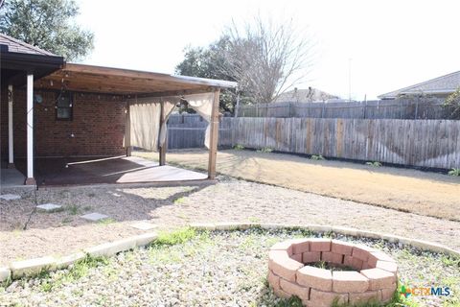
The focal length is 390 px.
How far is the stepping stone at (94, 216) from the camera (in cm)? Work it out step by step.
Edges: (80, 216), (108, 216)
True span ≈ 36.8 cm
Span in pixels = 108 - 80 = 28 px
Distance from the camera = focal length · true span / span in pixels = 390 · 36.8 / 28 = 512.6 cm
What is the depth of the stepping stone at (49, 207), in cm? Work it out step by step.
Edges: (36, 207), (62, 207)
True span ≈ 37.0 cm
Span in pixels = 62 - 36 = 26 px
Distance from the camera = focal length · true span / span in pixels = 390 · 37.0 / 26 = 555.0 cm
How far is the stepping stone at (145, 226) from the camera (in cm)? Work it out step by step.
Edges: (131, 224), (155, 227)
True span ≈ 29.7 cm
Span in pixels = √((155 - 131)² + (227 - 224)²) = 24 px
Distance from the camera = focal length · true span / span in pixels = 390 · 29.7 / 24 = 482.6 cm
